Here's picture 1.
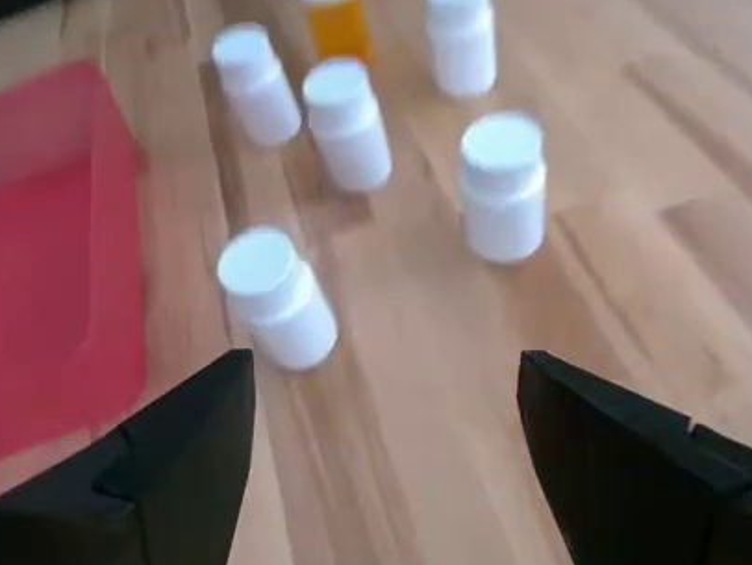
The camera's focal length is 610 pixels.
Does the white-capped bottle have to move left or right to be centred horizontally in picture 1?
right

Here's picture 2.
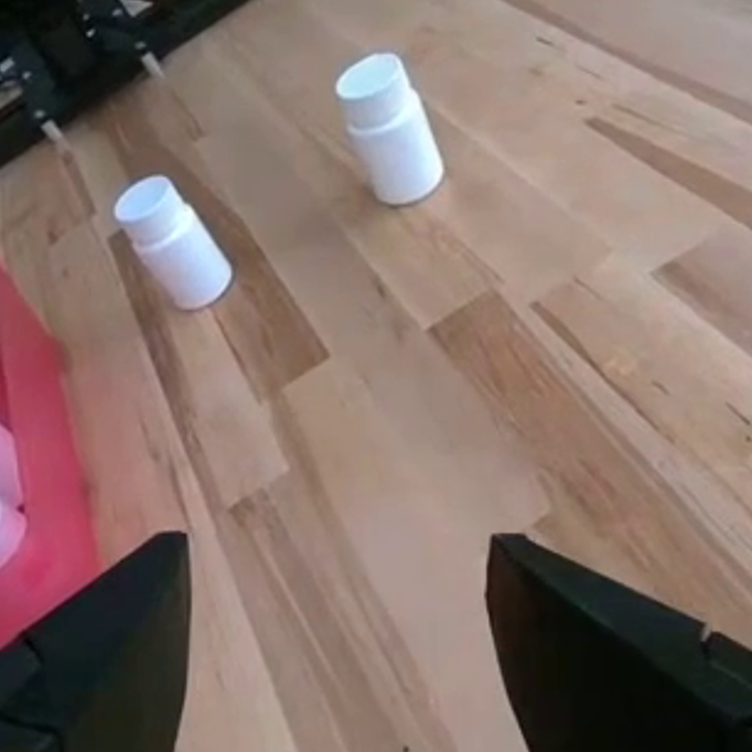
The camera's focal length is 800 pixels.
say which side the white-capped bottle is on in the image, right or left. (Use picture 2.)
left

